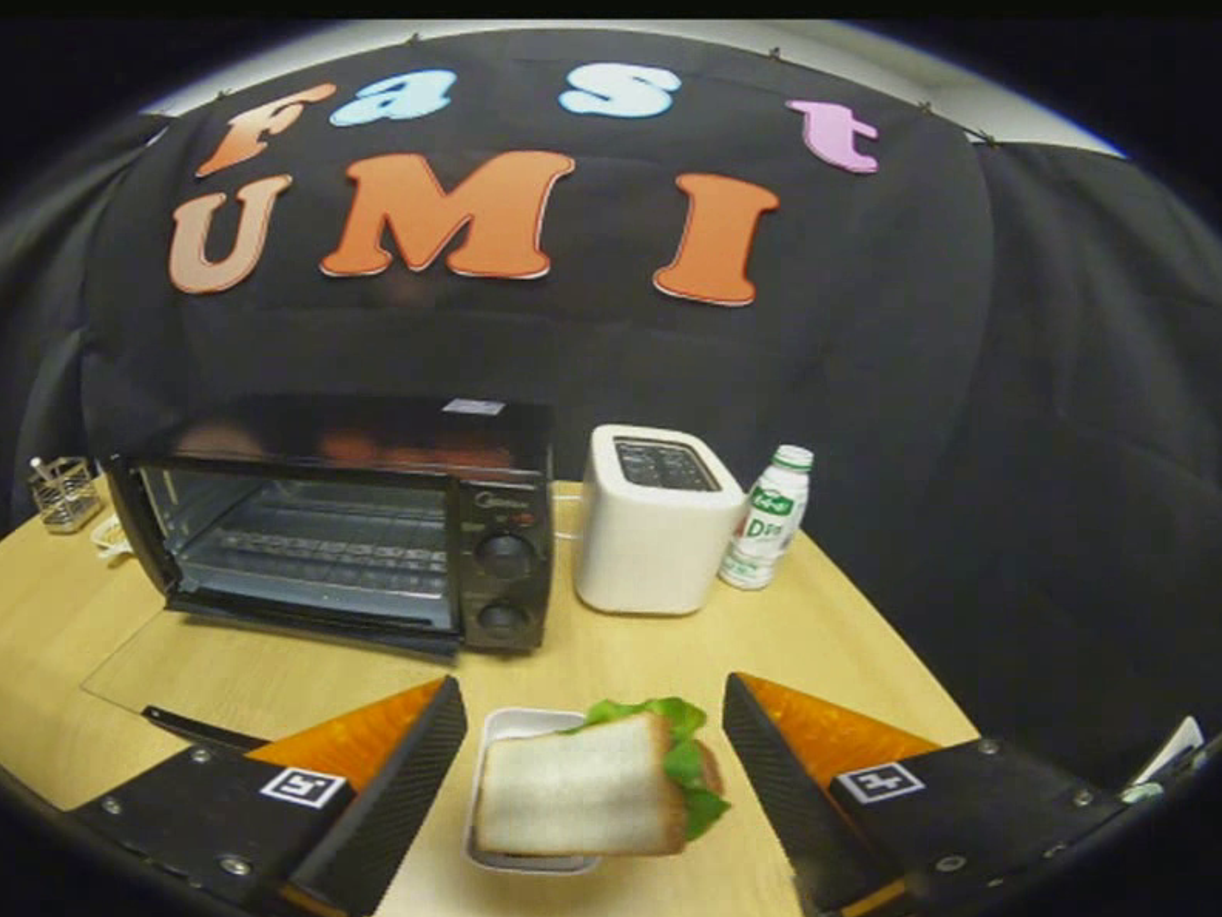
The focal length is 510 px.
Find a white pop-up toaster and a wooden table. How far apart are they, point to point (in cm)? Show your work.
White pop-up toaster: at (653, 524), depth ≈ 40.9 cm
Wooden table: at (661, 663), depth ≈ 42.1 cm
Difference in the image plane ≈ 14.0 cm
Depth difference = 42.1 - 40.9 = 1.2 cm
Straight-line distance = √(difference in the image plane² + depth difference²) = √(14.0² + 1.2²) = 14.1 cm
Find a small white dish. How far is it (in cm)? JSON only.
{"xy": [519, 727], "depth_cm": 32.9}
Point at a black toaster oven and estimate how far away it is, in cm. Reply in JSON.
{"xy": [352, 531], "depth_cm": 49.3}
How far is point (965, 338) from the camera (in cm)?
74.2
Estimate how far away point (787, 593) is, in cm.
54.3
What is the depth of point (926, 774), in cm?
6.9
